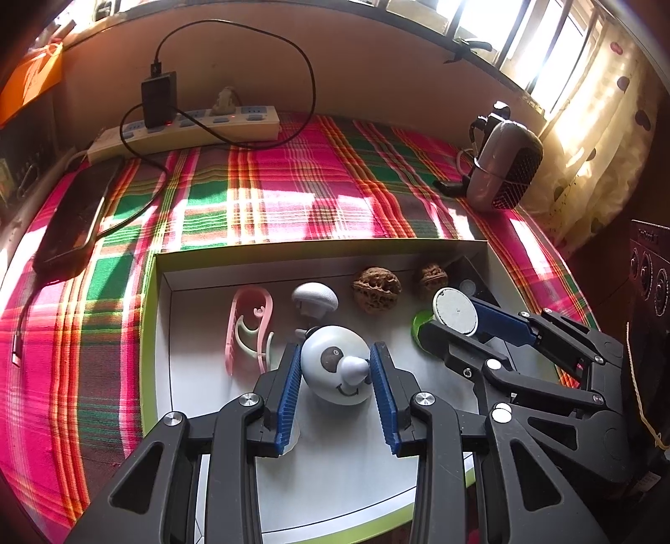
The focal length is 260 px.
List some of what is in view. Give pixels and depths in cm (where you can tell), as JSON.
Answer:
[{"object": "plaid cloth", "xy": [293, 188], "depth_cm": 22.2}, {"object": "shallow white tray", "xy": [161, 318], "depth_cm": 11.4}, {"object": "power strip", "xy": [201, 130], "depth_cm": 22.6}, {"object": "dark phone", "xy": [76, 214]}]

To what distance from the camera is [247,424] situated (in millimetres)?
70

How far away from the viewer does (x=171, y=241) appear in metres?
0.159

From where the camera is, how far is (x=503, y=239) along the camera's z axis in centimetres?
27.6

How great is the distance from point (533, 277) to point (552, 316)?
161mm

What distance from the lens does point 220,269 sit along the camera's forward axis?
0.443 feet

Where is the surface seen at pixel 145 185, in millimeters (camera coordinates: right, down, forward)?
(-186, -97, 188)

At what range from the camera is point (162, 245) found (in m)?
0.155

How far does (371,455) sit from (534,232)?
0.423 m

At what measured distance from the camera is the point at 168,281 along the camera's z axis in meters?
0.128

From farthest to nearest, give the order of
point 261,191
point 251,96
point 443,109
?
point 443,109 → point 251,96 → point 261,191

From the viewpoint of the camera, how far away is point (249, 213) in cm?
18.9

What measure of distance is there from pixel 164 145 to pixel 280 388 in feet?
0.980

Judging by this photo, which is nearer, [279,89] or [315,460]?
[315,460]

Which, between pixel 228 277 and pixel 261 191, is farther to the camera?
pixel 261 191

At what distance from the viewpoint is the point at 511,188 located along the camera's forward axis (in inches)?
9.95

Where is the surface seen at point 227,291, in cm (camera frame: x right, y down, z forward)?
(-6.5, 0.4, 14.7)

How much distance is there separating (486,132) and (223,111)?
328 mm
